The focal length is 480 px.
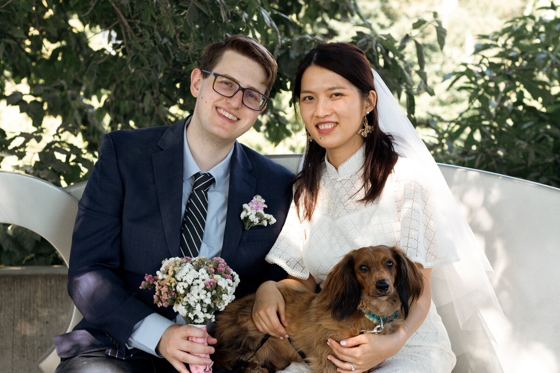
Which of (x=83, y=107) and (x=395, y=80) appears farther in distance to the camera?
(x=83, y=107)

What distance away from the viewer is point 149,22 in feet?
11.5

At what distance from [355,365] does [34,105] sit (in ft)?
10.5

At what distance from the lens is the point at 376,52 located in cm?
335

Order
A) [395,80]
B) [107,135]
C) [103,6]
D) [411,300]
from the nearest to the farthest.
[411,300] → [107,135] → [395,80] → [103,6]

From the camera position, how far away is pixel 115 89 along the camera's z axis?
13.8ft

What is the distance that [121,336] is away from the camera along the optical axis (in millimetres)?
2195

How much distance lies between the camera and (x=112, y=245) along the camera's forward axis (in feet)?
7.90

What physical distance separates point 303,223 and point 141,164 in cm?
93

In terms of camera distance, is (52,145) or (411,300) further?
(52,145)

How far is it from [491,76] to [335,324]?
3.16m

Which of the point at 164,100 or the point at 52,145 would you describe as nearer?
the point at 52,145

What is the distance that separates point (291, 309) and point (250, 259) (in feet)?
1.43

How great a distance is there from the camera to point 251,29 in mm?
3082

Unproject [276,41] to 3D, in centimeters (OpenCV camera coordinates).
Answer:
(-2, -102, 336)

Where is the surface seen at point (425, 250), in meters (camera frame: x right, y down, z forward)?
(0.68, 0.30, 2.22)

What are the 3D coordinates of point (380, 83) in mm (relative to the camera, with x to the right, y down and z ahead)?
(554, -572, 2643)

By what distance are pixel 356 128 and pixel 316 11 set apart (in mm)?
2297

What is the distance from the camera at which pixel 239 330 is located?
94.0 inches

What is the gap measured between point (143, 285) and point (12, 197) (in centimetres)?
121

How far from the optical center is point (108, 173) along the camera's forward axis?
8.04 feet

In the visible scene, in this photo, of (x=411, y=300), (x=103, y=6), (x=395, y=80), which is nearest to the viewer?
(x=411, y=300)

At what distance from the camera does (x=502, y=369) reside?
259 centimetres
